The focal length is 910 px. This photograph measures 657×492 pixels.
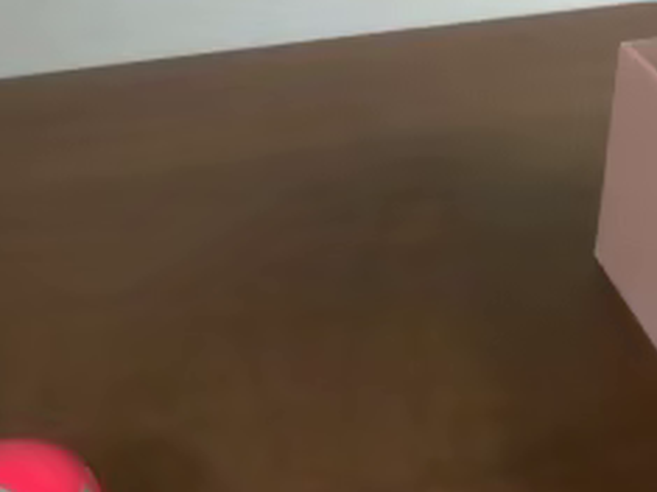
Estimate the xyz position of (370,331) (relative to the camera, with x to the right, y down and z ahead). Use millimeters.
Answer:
(17, 34, 374)

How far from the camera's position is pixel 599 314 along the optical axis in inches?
14.69

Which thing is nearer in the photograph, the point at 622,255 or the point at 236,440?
the point at 236,440

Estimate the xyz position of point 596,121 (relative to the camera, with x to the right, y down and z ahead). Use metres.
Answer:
(0.148, -0.069, 0.501)

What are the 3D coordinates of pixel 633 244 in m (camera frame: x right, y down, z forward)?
(0.120, -0.001, 0.364)

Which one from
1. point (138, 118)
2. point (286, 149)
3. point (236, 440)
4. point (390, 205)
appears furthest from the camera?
point (138, 118)

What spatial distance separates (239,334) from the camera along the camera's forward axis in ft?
1.237

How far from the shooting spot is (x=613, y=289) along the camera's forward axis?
1.267ft

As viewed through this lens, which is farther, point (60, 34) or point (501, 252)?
point (60, 34)

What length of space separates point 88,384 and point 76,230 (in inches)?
4.42

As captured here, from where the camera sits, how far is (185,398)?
1.145 ft

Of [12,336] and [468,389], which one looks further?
[12,336]

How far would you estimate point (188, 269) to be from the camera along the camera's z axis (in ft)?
1.362

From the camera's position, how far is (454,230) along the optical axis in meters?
0.427

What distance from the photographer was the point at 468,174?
46.5 cm

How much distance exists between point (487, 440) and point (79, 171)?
0.277 m

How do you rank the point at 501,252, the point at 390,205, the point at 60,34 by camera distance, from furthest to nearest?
the point at 60,34 > the point at 390,205 > the point at 501,252

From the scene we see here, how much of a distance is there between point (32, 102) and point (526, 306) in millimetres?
352

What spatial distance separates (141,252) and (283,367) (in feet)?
0.351

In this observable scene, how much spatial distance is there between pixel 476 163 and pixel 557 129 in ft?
0.188

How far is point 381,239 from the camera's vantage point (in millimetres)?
424

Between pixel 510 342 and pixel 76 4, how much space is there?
380mm

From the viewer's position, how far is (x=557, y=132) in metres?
0.495
